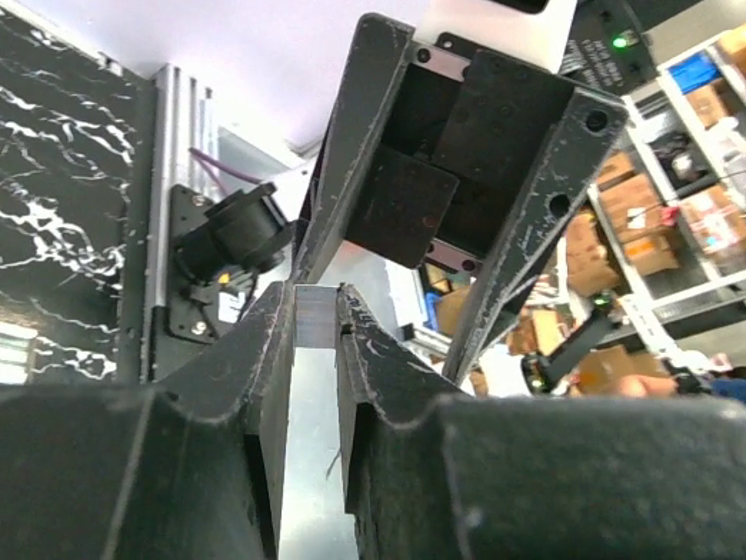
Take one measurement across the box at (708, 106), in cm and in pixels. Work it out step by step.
Actual span ≈ 23.8 cm
Edges: (698, 89), (717, 122)
Apparent span = √((717 - 698)² + (122 - 89)²) = 38 px
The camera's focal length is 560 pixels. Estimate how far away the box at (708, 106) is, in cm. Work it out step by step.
Distance = focal length × actual span / apparent span = 560 × 23.8 / 38 = 350.7 cm
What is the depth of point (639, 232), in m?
3.511
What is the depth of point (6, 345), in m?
0.458
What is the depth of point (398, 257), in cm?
25.4
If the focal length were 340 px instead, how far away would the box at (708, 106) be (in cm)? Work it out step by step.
Distance = focal length × actual span / apparent span = 340 × 23.8 / 38 = 212.9 cm
